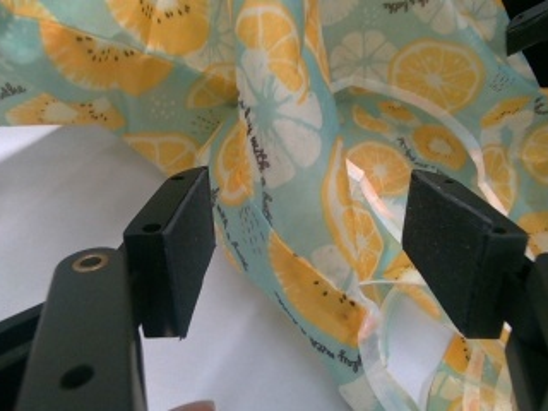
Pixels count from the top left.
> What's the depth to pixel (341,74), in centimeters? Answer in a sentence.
From the viewpoint of this photo, pixel (341,74) is 24 cm away.
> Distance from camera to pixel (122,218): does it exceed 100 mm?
Yes
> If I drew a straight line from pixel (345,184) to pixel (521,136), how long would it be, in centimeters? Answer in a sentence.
A straight line from pixel (345,184) to pixel (521,136) would be 20 cm long.
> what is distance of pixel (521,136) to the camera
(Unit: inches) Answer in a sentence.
Pixel (521,136) lies at roughly 10 in from the camera.
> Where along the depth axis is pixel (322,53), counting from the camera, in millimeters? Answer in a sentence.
The distance from the camera to pixel (322,53) is 130 mm.
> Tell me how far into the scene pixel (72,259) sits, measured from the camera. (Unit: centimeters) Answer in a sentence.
Pixel (72,259) sits 7 cm from the camera.
